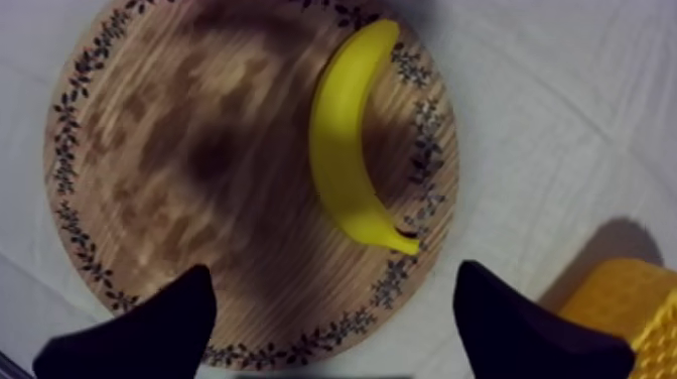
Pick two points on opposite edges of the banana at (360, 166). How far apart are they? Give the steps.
Physical size ≈ 12.4 cm
Edges: (349, 38), (368, 244)
Size in pixels = √((368 - 349)² + (244 - 38)²) = 207 px
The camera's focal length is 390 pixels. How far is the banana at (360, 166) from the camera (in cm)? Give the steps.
Distance from the camera = focal length × physical size / size in pixels = 390 × 12.4 / 207 = 23.4 cm
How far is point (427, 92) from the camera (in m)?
0.242
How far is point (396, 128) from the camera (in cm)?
24.8
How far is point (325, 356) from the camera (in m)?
0.274
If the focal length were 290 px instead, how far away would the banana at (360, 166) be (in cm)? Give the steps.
Distance from the camera = focal length × physical size / size in pixels = 290 × 12.4 / 207 = 17.4 cm
